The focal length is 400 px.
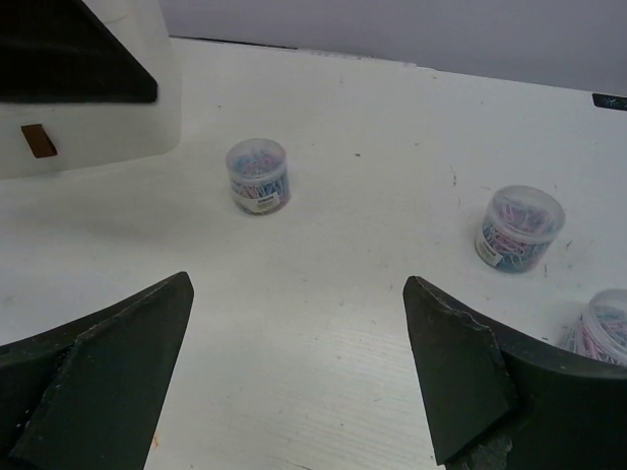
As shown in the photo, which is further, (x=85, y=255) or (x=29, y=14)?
(x=85, y=255)

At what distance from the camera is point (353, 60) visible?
60.7 cm

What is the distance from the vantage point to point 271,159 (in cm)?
38.8

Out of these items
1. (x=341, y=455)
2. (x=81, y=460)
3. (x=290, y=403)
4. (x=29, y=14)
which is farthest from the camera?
(x=290, y=403)

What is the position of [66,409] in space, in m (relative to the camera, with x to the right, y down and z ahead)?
(-0.047, 0.033, 0.075)

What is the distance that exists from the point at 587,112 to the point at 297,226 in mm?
413

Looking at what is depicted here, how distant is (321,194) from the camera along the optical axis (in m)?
0.426

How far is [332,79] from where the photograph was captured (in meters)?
0.575

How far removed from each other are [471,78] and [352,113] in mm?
191

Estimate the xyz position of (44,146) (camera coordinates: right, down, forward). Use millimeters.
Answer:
(-293, -96, 430)

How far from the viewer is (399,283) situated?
353 mm

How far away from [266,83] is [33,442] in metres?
0.565

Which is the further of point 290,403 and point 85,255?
point 85,255

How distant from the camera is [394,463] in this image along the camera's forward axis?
0.863ft

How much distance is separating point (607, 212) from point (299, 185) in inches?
12.46

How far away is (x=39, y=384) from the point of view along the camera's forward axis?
0.220ft

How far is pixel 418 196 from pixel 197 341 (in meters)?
0.261

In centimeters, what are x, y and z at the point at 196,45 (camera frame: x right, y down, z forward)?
(-19.3, -31.3, 65.7)

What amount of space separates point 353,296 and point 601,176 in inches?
12.50

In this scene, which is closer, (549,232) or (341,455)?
(341,455)

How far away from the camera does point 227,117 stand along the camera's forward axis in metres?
0.523

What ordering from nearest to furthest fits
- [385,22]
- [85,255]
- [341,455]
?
[341,455] < [85,255] < [385,22]

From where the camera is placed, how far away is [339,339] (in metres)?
0.321
